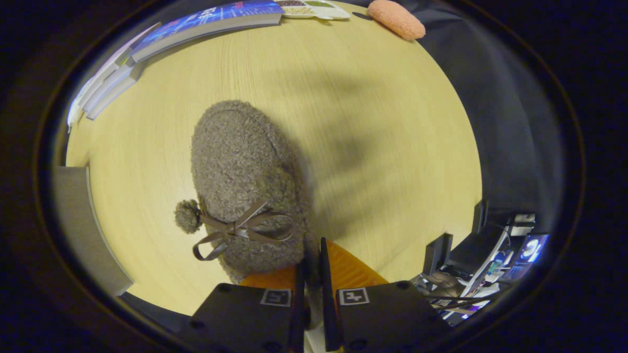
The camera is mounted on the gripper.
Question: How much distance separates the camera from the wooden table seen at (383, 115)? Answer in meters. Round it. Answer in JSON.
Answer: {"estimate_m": 0.19}

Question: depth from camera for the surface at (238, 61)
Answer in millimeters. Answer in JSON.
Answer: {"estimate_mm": 155}

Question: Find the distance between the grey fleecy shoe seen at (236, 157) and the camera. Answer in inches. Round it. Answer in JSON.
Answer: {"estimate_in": 4}

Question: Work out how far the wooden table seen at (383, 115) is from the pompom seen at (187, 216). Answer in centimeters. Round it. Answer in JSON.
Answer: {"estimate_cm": 23}

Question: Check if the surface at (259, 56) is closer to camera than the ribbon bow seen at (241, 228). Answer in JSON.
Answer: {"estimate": false}

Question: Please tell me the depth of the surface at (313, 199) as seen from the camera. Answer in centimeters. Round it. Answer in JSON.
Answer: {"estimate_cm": 17}

